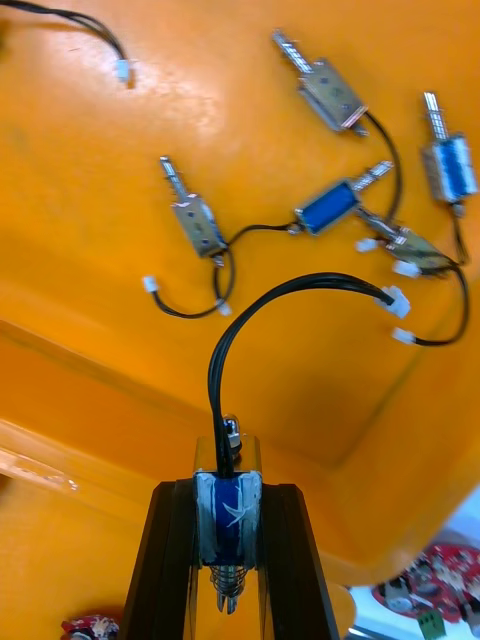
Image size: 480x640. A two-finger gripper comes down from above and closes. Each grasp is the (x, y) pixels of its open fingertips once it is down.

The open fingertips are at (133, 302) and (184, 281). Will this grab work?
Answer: Yes

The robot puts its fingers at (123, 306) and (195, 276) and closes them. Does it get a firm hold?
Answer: Yes

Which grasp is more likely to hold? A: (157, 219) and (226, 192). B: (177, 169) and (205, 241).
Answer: A

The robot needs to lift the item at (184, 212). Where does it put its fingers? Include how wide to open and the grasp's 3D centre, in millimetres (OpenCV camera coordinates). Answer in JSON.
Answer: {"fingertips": [[164, 232], [227, 196]], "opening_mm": 38, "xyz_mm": [-18, -49, 203]}

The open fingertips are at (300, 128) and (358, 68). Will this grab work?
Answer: Yes

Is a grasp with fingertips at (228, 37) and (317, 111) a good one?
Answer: No

